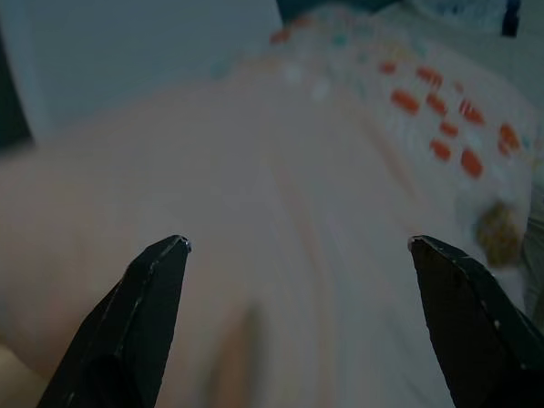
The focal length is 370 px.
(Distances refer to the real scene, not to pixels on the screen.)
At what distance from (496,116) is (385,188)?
21.6cm

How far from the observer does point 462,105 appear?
0.39m

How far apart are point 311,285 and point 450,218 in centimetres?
13.6

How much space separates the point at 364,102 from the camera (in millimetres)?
345

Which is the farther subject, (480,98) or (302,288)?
(480,98)

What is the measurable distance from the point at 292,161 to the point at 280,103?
76 millimetres

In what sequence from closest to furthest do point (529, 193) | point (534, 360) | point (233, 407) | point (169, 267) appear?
point (534, 360) < point (169, 267) < point (233, 407) < point (529, 193)

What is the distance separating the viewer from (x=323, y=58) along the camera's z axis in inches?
15.88

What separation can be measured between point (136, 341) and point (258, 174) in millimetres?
175

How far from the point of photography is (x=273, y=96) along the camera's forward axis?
318mm

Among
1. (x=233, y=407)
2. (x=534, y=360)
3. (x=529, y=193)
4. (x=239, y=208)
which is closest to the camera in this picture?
(x=534, y=360)

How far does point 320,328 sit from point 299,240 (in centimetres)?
5.1

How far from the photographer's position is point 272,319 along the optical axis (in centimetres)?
17.7

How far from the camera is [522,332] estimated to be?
6.9 centimetres

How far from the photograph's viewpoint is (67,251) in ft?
0.62

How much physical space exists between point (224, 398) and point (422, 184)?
8.27 inches

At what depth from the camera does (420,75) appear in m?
0.42

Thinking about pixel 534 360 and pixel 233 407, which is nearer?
pixel 534 360

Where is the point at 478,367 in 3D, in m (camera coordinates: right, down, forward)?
(0.042, 0.033, 0.074)

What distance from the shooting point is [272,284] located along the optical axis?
7.40 inches

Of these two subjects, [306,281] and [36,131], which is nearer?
[306,281]

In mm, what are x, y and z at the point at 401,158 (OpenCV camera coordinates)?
(104, -36, 298)

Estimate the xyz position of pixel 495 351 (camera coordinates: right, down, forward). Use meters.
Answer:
(0.042, 0.028, 0.069)
